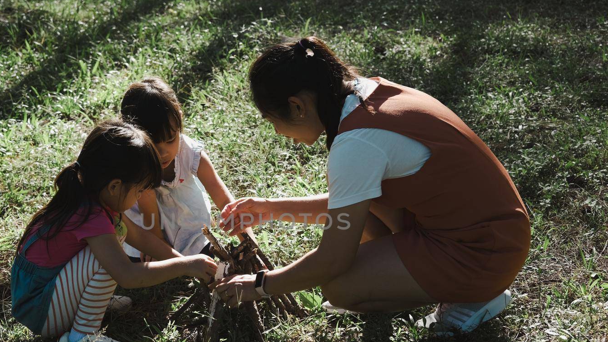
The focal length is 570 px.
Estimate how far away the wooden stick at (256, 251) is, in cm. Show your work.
Edges: (241, 233), (273, 268)
Physical span ≈ 21.4 cm
Span in pixels = √((273 − 241)² + (268 − 233)²) = 47 px
Depth = focal length × physical span / span in pixels = 570 × 21.4 / 47 = 259.5 cm
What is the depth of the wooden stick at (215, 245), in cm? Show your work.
Edges: (202, 228), (228, 261)
Physical span ≈ 17.5 cm
Span in pixels = √((228 − 202)² + (261 − 228)²) = 42 px
Depth = focal length × physical span / span in pixels = 570 × 17.5 / 42 = 237.5 cm
